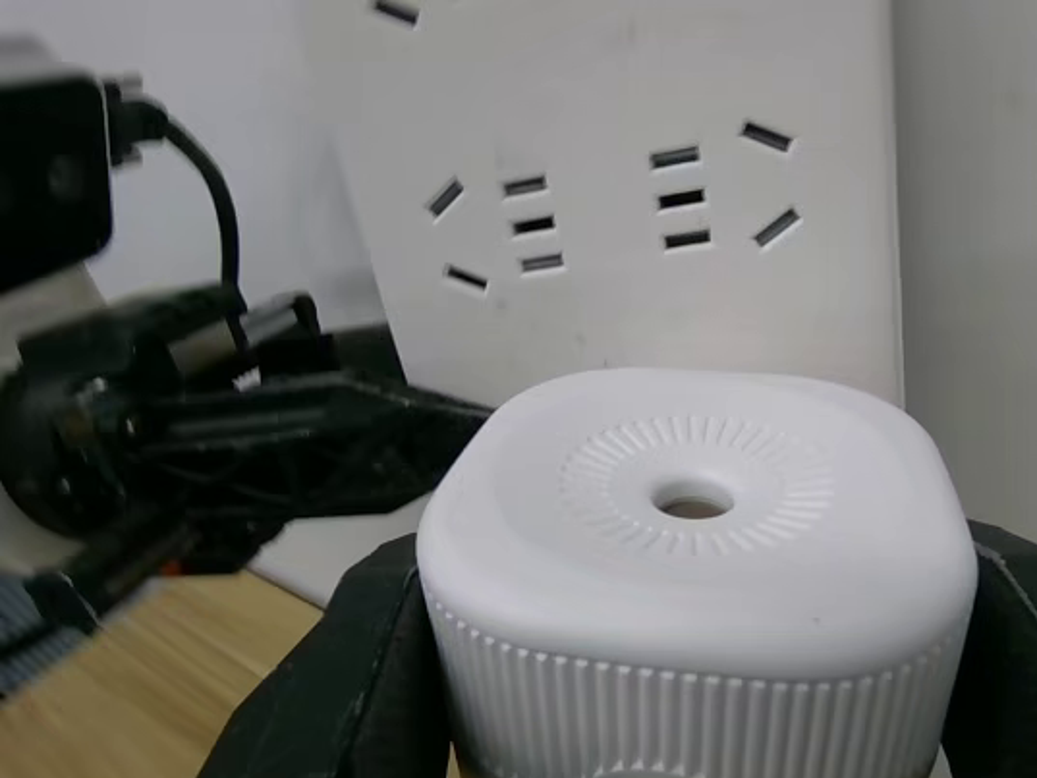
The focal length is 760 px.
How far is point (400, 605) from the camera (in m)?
0.074
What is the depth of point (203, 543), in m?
0.151
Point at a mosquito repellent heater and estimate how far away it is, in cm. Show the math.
Position in the image: (698, 578)
Endpoints: (437, 635), (956, 662)
Size in pixels = sqrt((956 - 437)^2 + (662 - 635)^2) = 520 px
Real size: about 4.8 cm
Distance = focal length * real size / size in pixels = 760 * 4.8 / 520 = 7.0 cm
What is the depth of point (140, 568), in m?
0.138
